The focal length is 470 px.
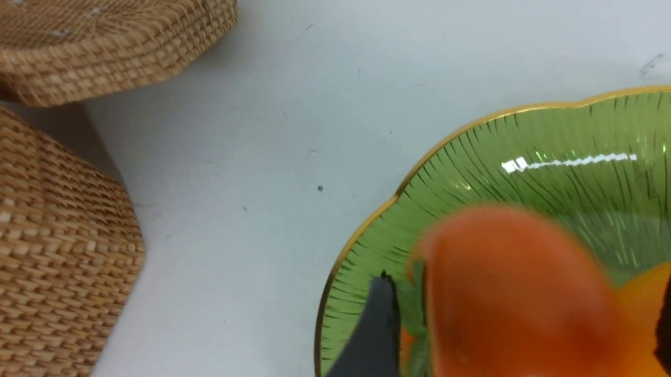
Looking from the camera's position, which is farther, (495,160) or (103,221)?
(103,221)

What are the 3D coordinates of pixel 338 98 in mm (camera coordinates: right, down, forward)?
(-5, -63, 304)

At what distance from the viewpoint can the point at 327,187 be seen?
0.28 meters

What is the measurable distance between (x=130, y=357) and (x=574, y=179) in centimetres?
24.9

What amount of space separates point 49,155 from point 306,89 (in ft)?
0.50

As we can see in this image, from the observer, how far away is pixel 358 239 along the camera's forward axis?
217 millimetres

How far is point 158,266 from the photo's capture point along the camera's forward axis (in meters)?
0.29

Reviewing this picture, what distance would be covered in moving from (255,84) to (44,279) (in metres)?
0.17

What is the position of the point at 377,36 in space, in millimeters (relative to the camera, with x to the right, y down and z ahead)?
(21, -107, 316)

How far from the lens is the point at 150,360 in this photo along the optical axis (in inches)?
10.31

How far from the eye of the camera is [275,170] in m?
0.29

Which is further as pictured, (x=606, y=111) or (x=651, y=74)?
(x=651, y=74)

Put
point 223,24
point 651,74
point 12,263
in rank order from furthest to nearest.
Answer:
1. point 223,24
2. point 651,74
3. point 12,263

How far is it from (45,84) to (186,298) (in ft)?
0.44

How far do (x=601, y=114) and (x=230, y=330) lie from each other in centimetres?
21.1

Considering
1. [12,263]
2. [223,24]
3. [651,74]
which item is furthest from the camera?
[223,24]

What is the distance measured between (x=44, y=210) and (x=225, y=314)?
0.10 m

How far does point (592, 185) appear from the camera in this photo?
8.50 inches

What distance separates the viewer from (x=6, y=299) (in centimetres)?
20.7

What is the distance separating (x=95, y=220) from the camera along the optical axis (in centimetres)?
25.8

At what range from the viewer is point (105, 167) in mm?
329

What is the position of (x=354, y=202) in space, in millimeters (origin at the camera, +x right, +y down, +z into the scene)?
(5, 3, 268)

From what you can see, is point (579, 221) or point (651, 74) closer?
point (579, 221)
